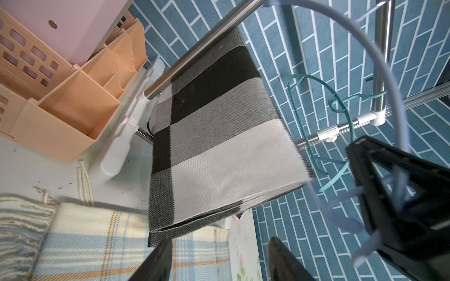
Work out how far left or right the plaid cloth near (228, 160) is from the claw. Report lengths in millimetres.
Right: 11 millimeters.
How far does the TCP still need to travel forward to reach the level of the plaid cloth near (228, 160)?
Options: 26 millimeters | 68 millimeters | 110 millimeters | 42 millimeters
110 millimeters
